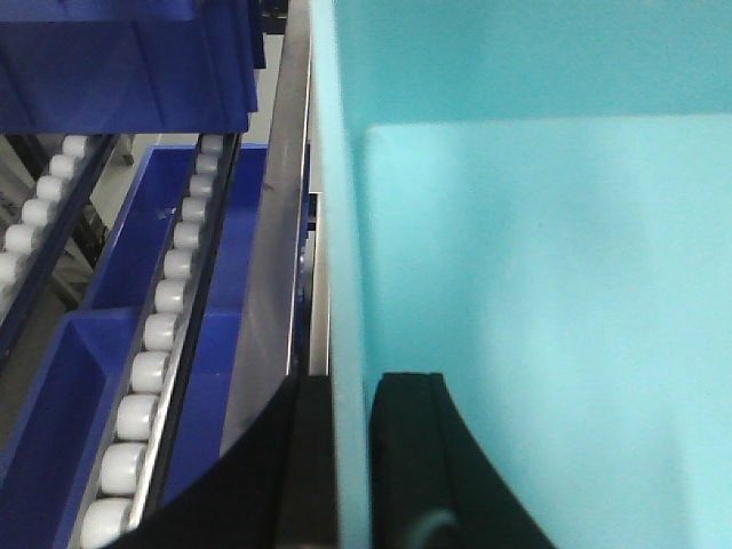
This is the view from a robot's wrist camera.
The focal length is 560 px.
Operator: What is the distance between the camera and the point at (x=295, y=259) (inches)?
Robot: 16.9
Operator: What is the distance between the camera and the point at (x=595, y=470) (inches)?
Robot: 7.3
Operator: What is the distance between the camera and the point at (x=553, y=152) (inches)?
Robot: 8.6
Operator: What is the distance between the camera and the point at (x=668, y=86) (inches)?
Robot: 8.4
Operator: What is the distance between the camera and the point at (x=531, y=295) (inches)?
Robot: 8.0
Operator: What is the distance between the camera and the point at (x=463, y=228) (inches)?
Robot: 8.4
